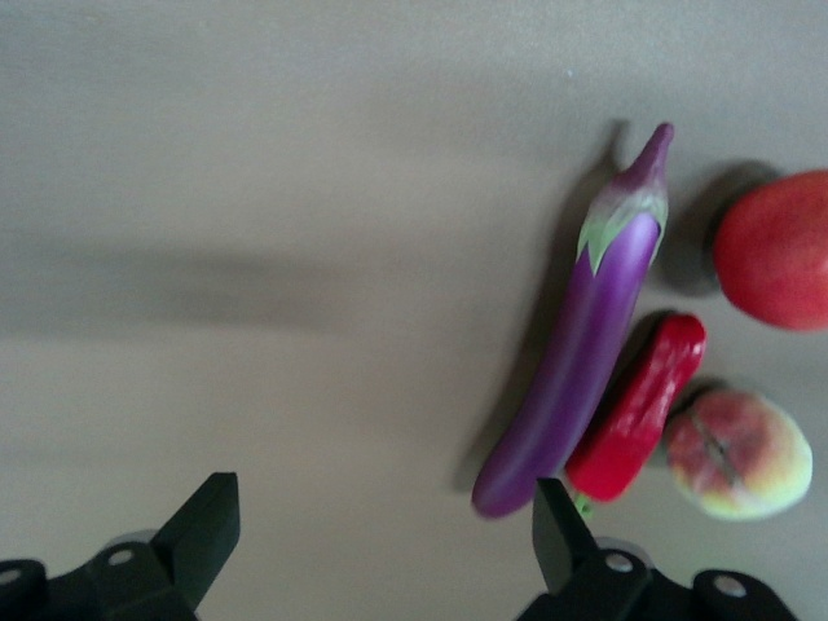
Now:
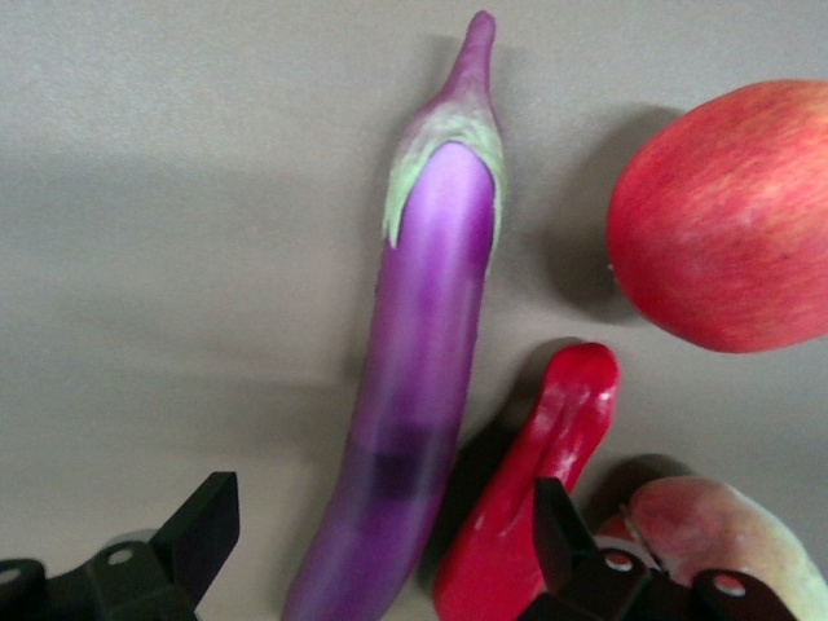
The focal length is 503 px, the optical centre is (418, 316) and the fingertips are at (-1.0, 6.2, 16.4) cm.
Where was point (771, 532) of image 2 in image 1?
[786, 423]
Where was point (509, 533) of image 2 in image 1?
[630, 431]
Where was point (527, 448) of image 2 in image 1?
[645, 378]
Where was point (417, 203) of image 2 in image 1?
[616, 249]
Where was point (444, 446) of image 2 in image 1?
[604, 382]
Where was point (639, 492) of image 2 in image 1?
[701, 400]
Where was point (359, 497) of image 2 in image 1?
[544, 414]
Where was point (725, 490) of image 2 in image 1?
[758, 400]
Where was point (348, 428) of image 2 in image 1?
[533, 372]
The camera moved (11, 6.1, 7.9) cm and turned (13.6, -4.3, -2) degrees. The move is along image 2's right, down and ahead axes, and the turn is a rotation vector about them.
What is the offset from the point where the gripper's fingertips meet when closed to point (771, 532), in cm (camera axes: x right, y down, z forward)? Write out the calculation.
Same point in image 1: (786, 423)
Lens distortion: small
With the camera's turn undone = (786, 423) rotated by (-13.6, 4.3, 2) degrees = (879, 585)
Disparity in x = 879 - 771 = 108 px
Pixels from centre = 879 - 418 = 461 px
Depth = (focal length · move right - pixels from centre · move ahead) / disparity = (503 · 11 - 461 · 7.9) / 108 = (5533 - 3641.9) / 108 = 1891.1 / 108 = 17.5 cm
Right of the camera ≈ 12.5 cm
Down from the camera ≈ 7.6 cm
From the fingertips = (right, down, depth) - fingertips = (12.5, 7.6, 17.5) - (-1.0, 6.2, 16.4) = (13.5, 1.4, 1.1) cm
Between the fingers? no
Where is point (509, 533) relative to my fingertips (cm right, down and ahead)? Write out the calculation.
Same point in image 1: (630, 431)
Lens distortion: small
With the camera's turn undone = (630, 431) rotated by (-13.6, 4.3, 2) degrees = (692, 583)
Disparity in x = 692 - 509 = 183 px
Pixels from centre = 692 - 418 = 274 px
Depth = (focal length · move right - pixels from centre · move ahead) / disparity = (503 · 11 - 274 · 7.9) / 183 = (5533 - 2164.6) / 183 = 3368.4 / 183 = 18.4 cm
Right of the camera = (x - centre x) · depth / focal length = (509 - 418) · 18.4 / 503 = 3.3 cm
Down from the camera = (y - centre y) · depth / focal length = (533 - 316) · 18.4 / 503 = 7.9 cm
From the fingertips = (right, down, depth) - fingertips = (3.3, 7.9, 18.4) - (-1.0, 6.2, 16.4) = (4.3, 1.7, 2.0) cm
Between the fingers? no
